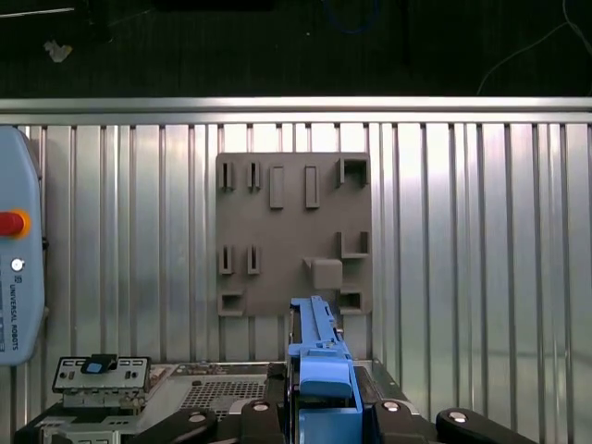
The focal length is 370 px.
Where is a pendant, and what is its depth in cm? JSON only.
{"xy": [14, 268], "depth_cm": 44.0}
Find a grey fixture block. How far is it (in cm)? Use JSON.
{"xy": [291, 231], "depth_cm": 48.4}
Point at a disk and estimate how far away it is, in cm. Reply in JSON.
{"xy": [320, 355], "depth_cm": 13.8}
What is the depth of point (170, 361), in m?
0.487
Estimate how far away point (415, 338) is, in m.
0.500
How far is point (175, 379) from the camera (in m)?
0.423
